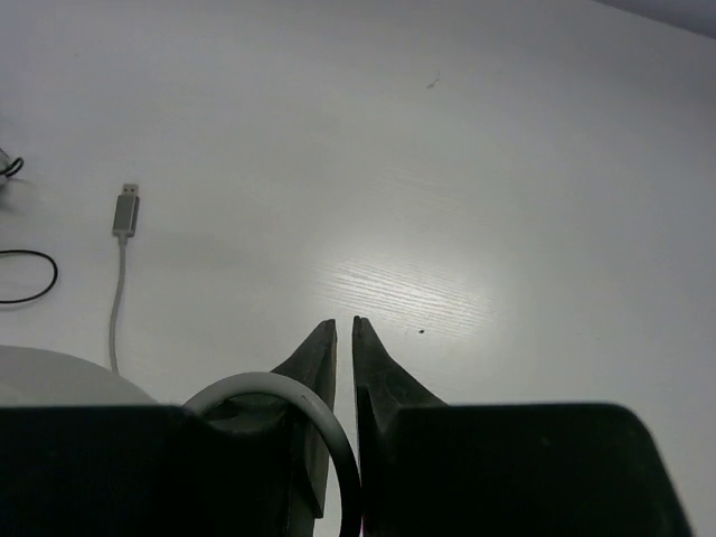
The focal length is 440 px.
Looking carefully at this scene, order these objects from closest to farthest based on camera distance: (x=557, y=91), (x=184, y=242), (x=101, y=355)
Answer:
(x=101, y=355) < (x=184, y=242) < (x=557, y=91)

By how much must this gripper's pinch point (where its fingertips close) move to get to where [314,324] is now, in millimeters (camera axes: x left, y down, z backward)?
(34, 27, -235)

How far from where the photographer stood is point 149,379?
1.164 ft

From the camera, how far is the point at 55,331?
13.95 inches

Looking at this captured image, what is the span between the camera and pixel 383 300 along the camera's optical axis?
39.9 centimetres

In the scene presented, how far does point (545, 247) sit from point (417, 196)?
5.35 inches

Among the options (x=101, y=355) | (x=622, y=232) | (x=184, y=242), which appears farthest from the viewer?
(x=622, y=232)

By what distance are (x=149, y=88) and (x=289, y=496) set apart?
0.443 meters

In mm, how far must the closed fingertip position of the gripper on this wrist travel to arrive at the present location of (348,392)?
238

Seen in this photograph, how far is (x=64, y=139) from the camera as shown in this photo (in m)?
0.397

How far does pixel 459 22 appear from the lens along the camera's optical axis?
49.6 centimetres

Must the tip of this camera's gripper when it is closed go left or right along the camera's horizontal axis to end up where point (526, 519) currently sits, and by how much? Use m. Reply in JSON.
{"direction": "right", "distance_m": 0.016}

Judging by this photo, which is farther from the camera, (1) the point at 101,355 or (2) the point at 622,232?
(2) the point at 622,232

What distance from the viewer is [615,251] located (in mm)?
445

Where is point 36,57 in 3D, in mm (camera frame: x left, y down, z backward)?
(307, -203, -414)

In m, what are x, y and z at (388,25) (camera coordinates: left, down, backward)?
(-0.031, -0.271, -0.482)

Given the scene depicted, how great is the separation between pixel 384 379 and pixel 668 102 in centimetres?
58.4

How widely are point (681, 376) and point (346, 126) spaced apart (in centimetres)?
40.5

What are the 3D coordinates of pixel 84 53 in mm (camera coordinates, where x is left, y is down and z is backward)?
(267, -212, -423)

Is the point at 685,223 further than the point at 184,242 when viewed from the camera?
Yes

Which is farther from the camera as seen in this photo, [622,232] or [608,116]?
[608,116]

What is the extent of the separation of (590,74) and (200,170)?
0.442 m

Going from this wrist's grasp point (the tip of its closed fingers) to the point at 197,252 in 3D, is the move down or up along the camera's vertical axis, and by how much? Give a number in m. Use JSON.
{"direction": "up", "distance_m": 0.037}

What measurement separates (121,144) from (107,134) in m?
0.016

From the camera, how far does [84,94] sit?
1.350ft

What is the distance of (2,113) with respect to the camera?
1.298 ft

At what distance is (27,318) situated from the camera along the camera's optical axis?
354 millimetres
